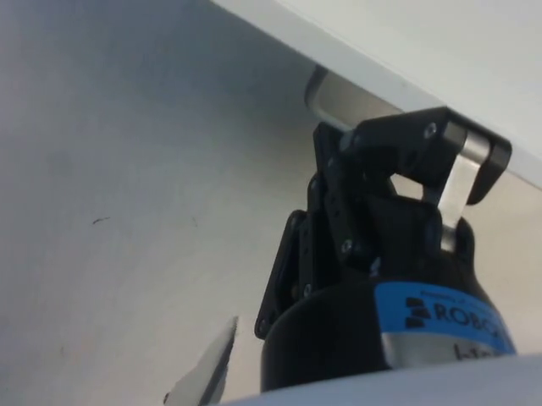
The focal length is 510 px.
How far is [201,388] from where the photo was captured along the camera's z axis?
0.501 metres

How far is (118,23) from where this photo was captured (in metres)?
0.411

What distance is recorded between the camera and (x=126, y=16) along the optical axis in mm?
411

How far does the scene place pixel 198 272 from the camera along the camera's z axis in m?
0.474

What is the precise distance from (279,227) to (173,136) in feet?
0.411

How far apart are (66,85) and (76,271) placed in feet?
0.521

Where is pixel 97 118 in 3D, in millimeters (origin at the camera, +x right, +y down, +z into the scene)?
(-144, -77, 427)

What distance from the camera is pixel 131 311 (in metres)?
0.472

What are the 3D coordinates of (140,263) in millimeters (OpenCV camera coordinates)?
(-119, 46, 463)

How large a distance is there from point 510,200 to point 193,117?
31.7cm

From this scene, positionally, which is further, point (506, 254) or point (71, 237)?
point (506, 254)

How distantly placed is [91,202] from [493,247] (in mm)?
387

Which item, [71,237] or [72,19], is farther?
[71,237]

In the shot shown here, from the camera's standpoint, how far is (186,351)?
49.1cm

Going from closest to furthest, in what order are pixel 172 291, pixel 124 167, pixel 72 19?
pixel 72 19, pixel 124 167, pixel 172 291

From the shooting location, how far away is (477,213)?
50.9cm

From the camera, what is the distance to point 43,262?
1.470 feet

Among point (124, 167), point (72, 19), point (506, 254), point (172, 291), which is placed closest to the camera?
point (72, 19)

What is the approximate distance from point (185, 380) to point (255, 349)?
7.3 centimetres

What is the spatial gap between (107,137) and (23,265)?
13.3 centimetres

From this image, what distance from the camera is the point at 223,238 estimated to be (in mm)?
470

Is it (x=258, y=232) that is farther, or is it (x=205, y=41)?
(x=258, y=232)

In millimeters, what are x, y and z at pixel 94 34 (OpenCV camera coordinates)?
(-141, -141, 410)
